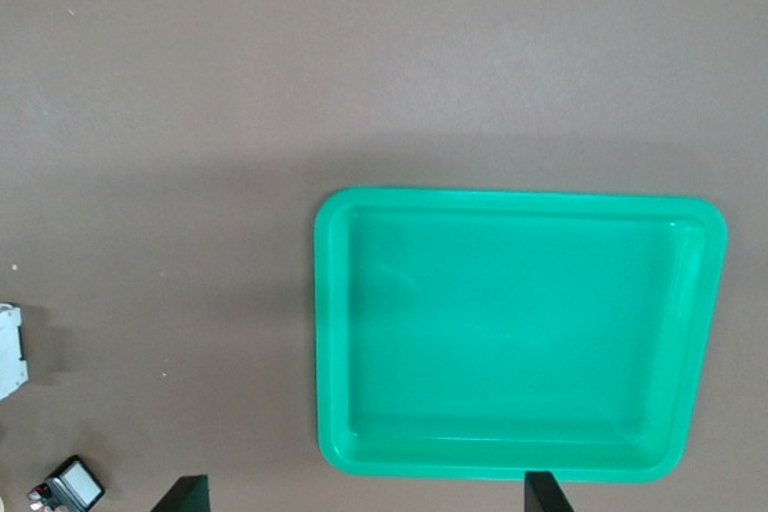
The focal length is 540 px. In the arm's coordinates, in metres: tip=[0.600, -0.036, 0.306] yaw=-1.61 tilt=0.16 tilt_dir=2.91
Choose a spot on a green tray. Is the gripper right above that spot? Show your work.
Green tray: at (507, 333)
Spot straight below the gripper: (397, 258)
Offset right in the picture ≈ 0.098 m
Offset up in the picture ≈ -0.069 m
Picture right, in the arm's axes = (cos(yaw), sin(yaw)) = (cos(-1.61), sin(-1.61)) = (-0.039, -0.999)
Picture up, in the arm's axes = (-sin(yaw), cos(yaw)) = (0.999, -0.039)
Move = offset right × picture right + offset up × picture up = 0.098 × (-0.039, -0.999) + (-0.069) × (0.999, -0.039) = (-0.073, -0.095) m
New position = tip + move = (0.600, -0.036) + (-0.073, -0.095) = (0.527, -0.131) m
Length of the move = √((-0.073)² + (-0.095)²) = 0.120 m
Lined up (within 0.02 m)? 0.120 ≥ 0.02, so no
